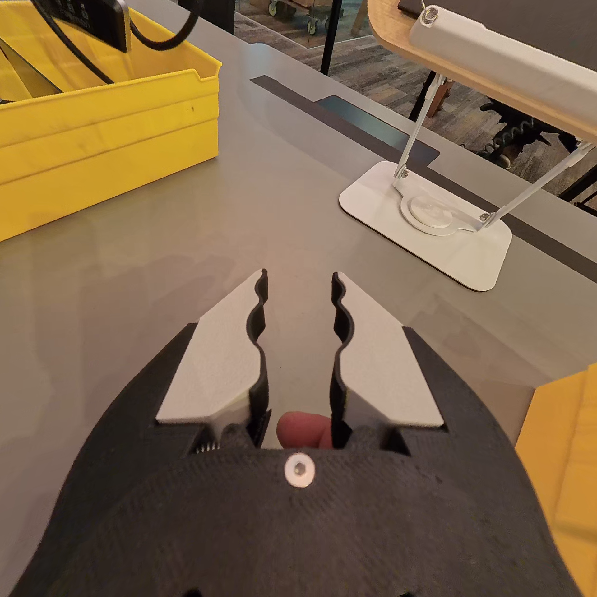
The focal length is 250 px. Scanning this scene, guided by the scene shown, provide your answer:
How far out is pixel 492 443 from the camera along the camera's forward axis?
58 mm

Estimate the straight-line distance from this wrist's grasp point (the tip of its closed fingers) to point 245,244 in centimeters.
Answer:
15.1

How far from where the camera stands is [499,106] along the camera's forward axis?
128.4 cm

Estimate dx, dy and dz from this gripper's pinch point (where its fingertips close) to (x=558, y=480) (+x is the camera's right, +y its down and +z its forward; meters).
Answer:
(0.165, 0.131, 0.007)

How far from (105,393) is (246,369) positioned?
0.583ft

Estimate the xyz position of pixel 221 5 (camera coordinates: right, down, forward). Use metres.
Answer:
(-0.250, -0.948, 0.811)

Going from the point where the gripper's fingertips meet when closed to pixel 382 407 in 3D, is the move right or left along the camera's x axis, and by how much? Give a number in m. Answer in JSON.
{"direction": "right", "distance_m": 0.022}

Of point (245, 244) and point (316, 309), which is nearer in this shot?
point (316, 309)

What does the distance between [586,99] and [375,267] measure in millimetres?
196

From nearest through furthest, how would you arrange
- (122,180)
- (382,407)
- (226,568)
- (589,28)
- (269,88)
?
(226,568)
(382,407)
(589,28)
(122,180)
(269,88)

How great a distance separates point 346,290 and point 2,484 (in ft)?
0.783

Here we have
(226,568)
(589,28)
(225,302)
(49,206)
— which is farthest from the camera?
(49,206)

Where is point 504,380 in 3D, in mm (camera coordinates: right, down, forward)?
(202, 80, 246)

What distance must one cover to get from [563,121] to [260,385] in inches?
11.96

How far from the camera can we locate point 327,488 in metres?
0.047

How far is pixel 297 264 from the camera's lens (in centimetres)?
28.0

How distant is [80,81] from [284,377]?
1.556 feet

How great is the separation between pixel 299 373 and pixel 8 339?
230 millimetres

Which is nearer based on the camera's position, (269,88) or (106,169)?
(106,169)

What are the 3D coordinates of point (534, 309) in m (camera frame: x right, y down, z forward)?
(0.282, 0.013, 0.300)

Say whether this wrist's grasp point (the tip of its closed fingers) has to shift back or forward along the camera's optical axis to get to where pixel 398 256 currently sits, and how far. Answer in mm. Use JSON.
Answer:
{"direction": "forward", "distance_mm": 158}

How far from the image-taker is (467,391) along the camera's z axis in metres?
0.070

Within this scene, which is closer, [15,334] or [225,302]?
[225,302]

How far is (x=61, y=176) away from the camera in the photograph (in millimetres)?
233

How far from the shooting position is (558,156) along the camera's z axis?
2.243 metres

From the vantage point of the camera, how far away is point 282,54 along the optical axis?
1.964 ft

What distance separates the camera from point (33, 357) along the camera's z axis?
0.192 m
